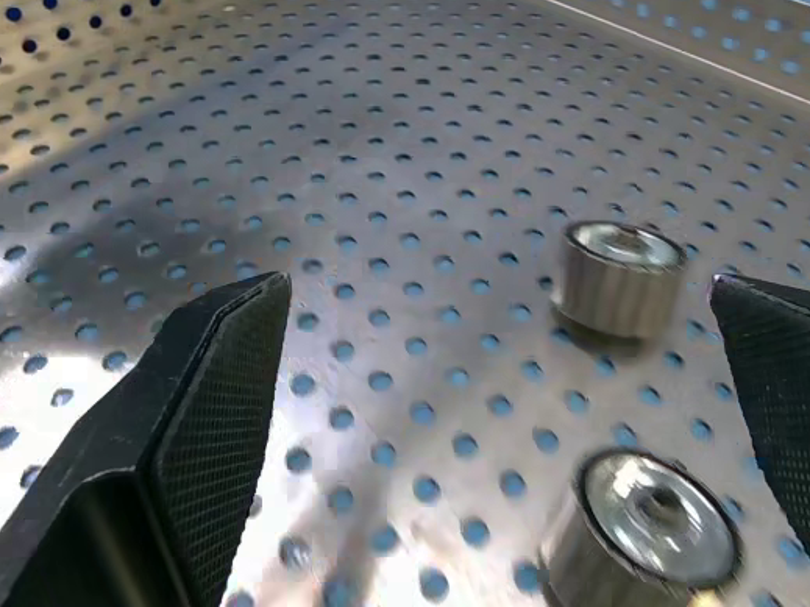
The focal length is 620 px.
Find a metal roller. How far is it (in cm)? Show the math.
Pixel: (621, 270)
Endpoints: (564, 265), (676, 293)
Apparent span = sqrt((676 - 564)^2 + (293 - 265)^2) = 115 px
Real span: about 3.2 cm
Depth = focal length * real span / apparent span = 620 * 3.2 / 115 = 17.3 cm
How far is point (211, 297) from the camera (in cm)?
8.3
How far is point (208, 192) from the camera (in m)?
0.221
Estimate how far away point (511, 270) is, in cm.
20.2
